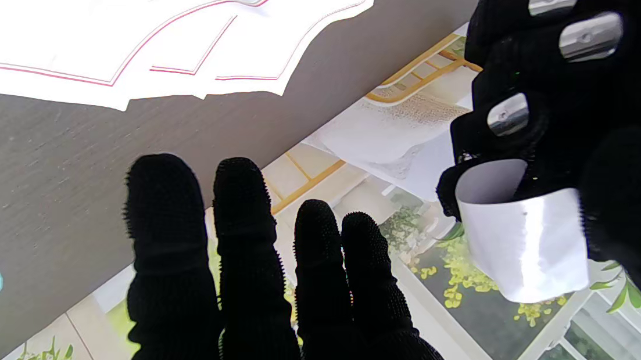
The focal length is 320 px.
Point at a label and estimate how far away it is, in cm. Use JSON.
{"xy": [523, 243], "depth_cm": 8.4}
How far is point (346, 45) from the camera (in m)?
0.358
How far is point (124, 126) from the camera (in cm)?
22.3
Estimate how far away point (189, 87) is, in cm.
23.2
